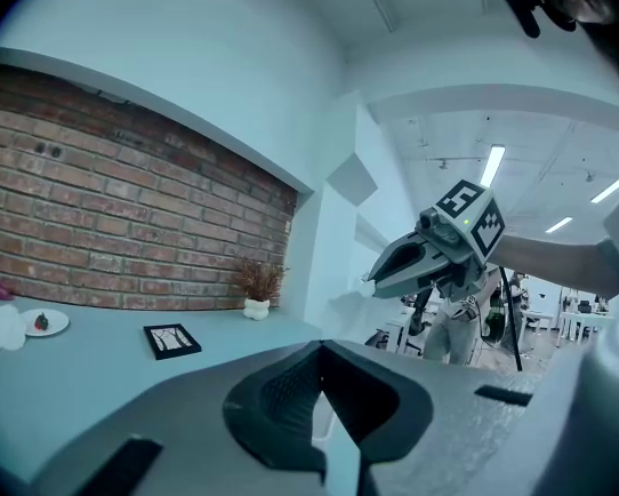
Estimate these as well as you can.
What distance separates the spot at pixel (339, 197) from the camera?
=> I'd say 102.8 cm.
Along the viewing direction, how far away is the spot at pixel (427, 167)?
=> Around 259.3 cm.
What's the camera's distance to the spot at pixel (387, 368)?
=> 5.9 cm, roughly.
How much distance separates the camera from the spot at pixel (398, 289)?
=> Roughly 19.7 cm from the viewpoint.
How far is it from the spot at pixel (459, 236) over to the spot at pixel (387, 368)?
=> Looks like 18.8 cm.
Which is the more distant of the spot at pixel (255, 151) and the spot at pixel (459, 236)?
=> That's the spot at pixel (255, 151).
